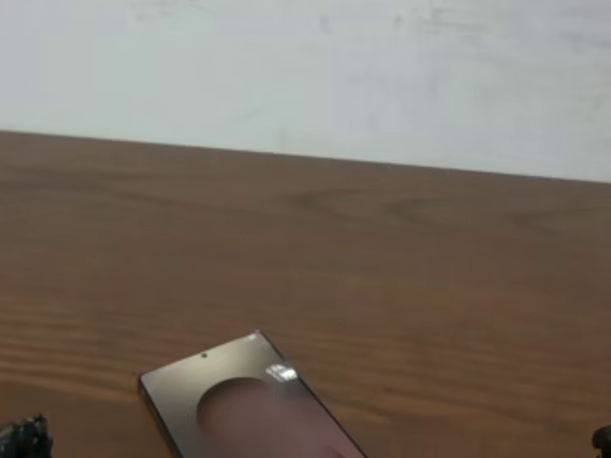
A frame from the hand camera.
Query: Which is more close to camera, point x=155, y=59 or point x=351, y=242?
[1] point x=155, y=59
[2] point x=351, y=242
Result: 2
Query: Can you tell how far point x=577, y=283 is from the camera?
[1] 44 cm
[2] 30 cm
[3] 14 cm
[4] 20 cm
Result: 1
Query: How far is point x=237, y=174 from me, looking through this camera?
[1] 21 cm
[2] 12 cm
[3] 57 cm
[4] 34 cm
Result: 3
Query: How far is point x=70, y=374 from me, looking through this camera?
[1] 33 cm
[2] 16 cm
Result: 1
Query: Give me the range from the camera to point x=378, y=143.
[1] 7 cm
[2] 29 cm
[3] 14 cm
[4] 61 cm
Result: 4
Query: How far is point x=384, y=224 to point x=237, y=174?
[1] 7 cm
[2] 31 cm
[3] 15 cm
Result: 3
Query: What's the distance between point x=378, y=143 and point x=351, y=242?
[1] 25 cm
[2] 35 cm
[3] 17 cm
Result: 3
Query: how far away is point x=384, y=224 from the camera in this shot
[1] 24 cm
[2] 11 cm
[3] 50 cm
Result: 3
